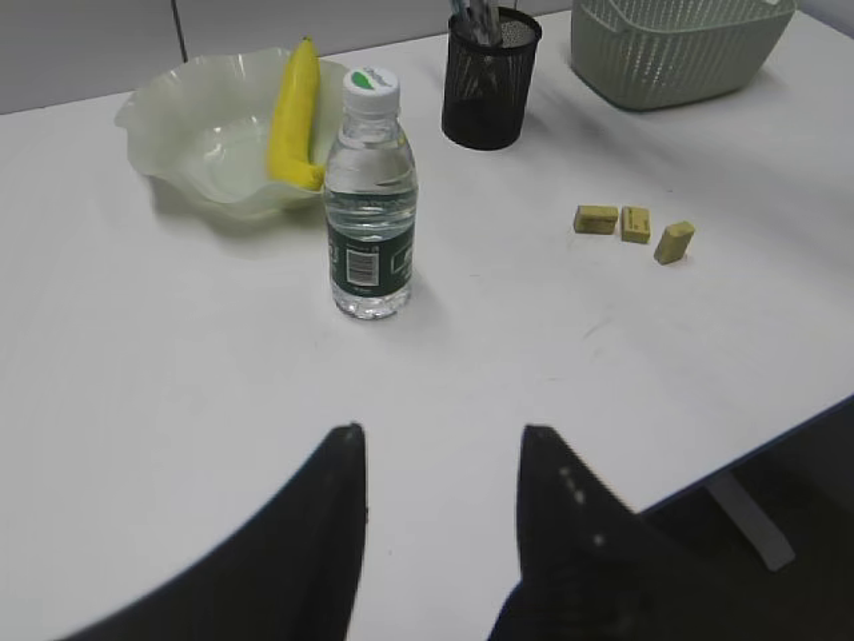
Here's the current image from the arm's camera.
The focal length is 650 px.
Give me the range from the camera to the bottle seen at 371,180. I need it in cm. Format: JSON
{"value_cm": 38.3}
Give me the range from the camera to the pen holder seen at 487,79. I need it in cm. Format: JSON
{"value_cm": 56.9}
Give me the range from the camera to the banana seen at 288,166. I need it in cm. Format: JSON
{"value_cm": 51.7}
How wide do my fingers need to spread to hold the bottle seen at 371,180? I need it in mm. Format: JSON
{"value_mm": 56}
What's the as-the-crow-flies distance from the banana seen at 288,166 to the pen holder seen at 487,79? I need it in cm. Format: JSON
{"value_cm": 18.9}
